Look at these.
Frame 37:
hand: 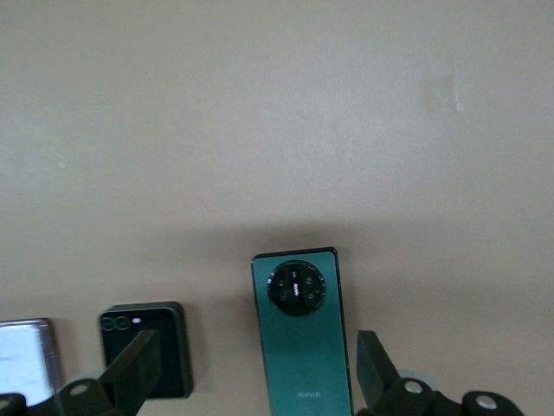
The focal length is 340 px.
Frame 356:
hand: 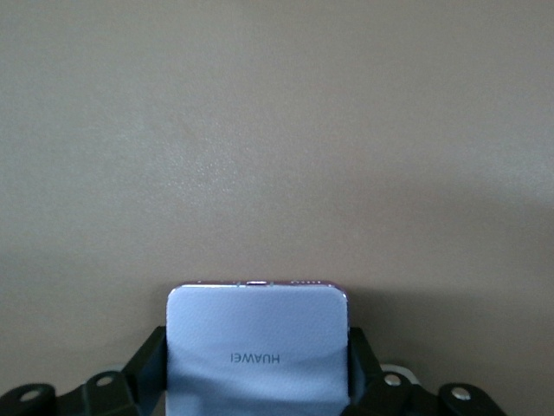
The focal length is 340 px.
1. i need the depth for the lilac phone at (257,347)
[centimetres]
12.9 cm.
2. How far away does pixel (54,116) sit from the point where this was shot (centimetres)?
15.3 cm.
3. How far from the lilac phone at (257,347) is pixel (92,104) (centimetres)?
13.1 cm.
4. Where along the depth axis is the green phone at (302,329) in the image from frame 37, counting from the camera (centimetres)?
27.5 cm.
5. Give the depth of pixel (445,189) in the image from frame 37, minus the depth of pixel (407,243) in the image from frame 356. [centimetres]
11.0 cm.
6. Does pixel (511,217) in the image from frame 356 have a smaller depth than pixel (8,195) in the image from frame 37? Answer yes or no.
Yes.
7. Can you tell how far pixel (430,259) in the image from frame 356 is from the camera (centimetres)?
15.6 cm.
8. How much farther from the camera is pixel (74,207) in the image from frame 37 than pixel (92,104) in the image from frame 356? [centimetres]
13.9 cm.
